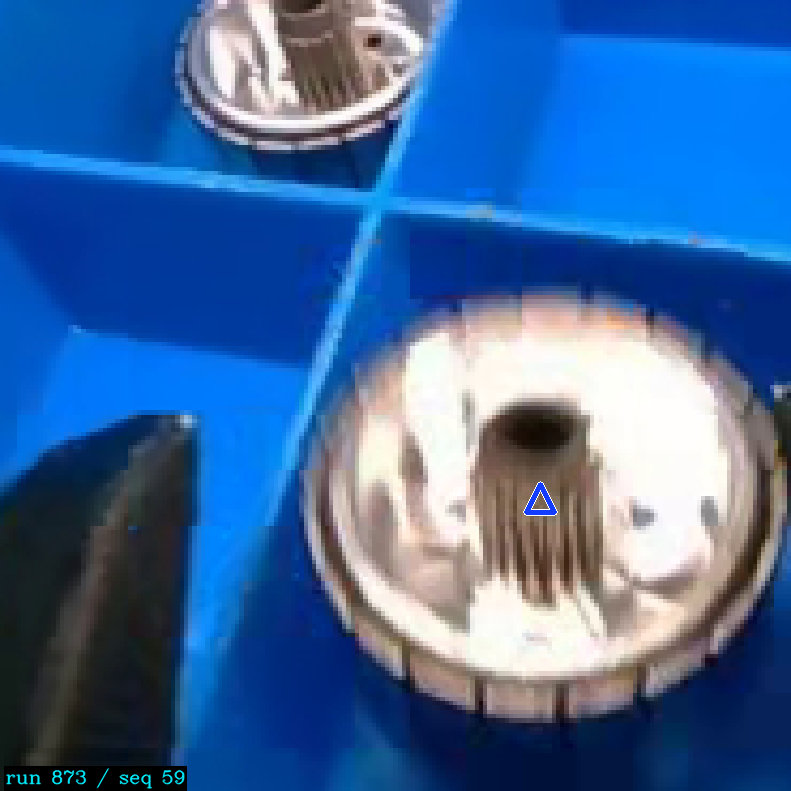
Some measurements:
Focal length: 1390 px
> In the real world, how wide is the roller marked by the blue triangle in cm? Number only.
4.0
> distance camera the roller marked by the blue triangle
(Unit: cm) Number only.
11.1
